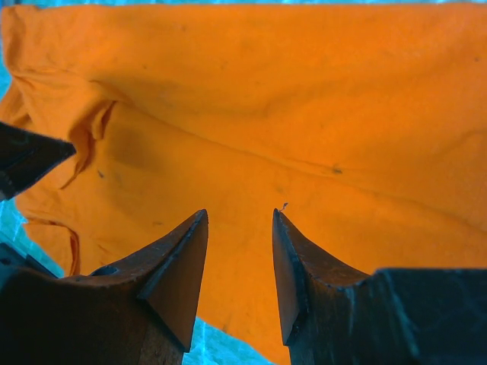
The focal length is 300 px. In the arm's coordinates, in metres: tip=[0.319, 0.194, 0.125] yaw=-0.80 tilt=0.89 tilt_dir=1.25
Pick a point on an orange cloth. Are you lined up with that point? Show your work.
Orange cloth: at (344, 113)
Spot straight below the gripper: (312, 190)
Offset right in the image ≈ 0.025 m
Offset up in the image ≈ 0.060 m
Image right, in the arm's axes = (cos(yaw), sin(yaw)) = (cos(-0.80), sin(-0.80)) = (0.697, -0.717)
Image up, in the arm's axes = (-sin(yaw), cos(yaw)) = (0.717, 0.697)
Move = offset right * image right + offset up * image up = 0.025 * (0.697, -0.717) + 0.060 * (0.717, 0.697) = (0.060, 0.024) m
Goal = tip + move = (0.319, 0.194) + (0.060, 0.024) = (0.379, 0.218) m
Distance to move = sqrt(0.060^2 + 0.024^2) = 0.065 m
Lined up (within 0.02 m)? 0.065 >= 0.02, so no
